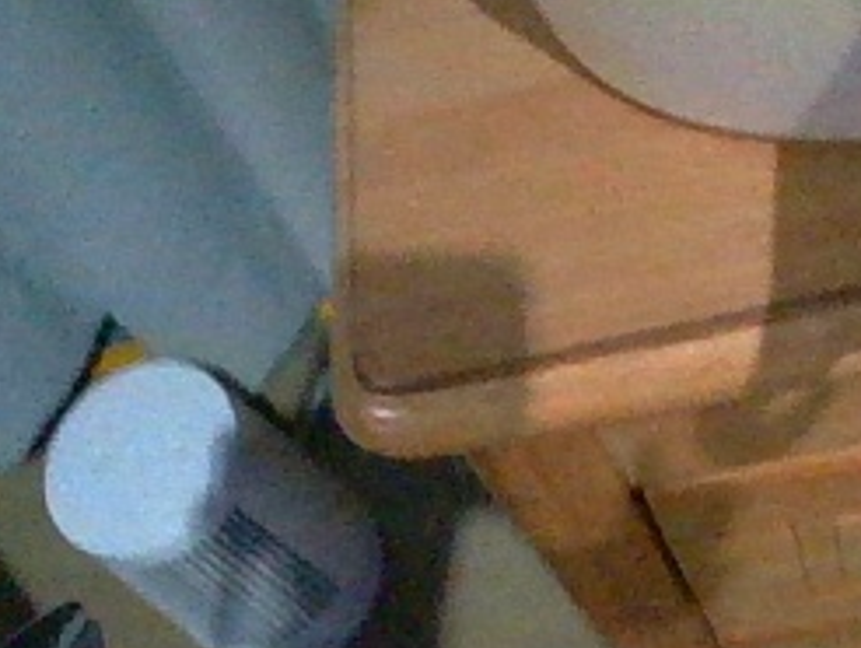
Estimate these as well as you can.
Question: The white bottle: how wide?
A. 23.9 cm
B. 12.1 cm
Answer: B. 12.1 cm

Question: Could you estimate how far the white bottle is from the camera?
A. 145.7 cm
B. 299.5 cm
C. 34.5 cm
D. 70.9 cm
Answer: D. 70.9 cm

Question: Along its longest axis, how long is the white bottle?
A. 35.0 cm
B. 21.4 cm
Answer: B. 21.4 cm

